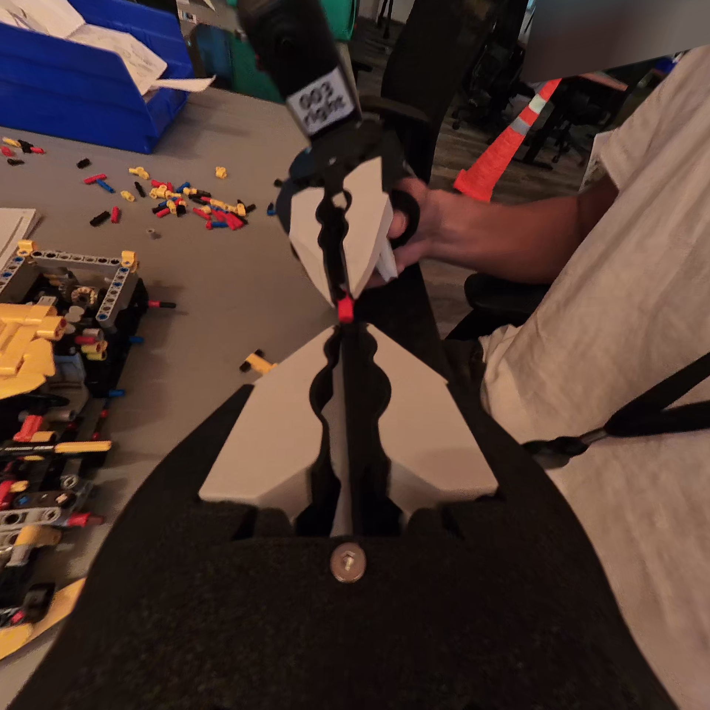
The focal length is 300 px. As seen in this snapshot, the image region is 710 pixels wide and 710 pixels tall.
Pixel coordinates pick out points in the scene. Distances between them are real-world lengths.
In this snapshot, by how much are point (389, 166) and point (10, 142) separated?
463 mm

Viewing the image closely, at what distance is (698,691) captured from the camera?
15.2cm

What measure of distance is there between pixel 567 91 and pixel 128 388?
3815mm

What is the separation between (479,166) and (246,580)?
2.516 m

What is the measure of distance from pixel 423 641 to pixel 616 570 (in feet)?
0.716

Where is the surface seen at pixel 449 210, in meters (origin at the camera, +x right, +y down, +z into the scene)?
(0.094, -0.143, 0.295)

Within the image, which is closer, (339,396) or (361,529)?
(361,529)

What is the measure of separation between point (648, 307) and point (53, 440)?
0.375 metres

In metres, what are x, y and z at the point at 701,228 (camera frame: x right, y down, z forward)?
(0.207, -0.076, 0.178)

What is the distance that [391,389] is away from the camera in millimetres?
94

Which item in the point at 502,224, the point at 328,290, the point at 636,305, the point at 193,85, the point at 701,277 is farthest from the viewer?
the point at 193,85

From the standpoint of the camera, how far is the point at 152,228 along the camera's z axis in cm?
30.8

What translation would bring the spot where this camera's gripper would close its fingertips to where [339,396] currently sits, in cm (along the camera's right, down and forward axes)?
(-1.3, 5.0, 10.3)

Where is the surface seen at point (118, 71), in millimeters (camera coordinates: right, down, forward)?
(-251, -301, 317)

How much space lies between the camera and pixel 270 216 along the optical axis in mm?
376

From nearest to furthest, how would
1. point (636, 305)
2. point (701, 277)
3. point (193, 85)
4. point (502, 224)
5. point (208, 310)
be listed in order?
point (701, 277), point (636, 305), point (208, 310), point (502, 224), point (193, 85)

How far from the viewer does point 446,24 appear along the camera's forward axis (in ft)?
2.986

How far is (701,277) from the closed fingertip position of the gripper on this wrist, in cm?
20.6

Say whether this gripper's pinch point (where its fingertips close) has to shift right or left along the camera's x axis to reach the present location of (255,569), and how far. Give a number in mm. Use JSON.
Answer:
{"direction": "left", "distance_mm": 16}

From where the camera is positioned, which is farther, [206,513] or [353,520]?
[353,520]

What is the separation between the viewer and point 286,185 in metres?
0.218

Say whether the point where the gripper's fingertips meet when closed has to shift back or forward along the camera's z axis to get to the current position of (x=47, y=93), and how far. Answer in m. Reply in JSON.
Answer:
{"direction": "forward", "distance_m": 0.179}

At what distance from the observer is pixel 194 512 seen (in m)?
0.060

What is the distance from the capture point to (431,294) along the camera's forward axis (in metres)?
1.416

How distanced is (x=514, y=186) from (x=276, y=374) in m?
3.145

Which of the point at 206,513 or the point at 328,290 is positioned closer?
the point at 206,513

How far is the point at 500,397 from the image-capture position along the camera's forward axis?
0.280 metres
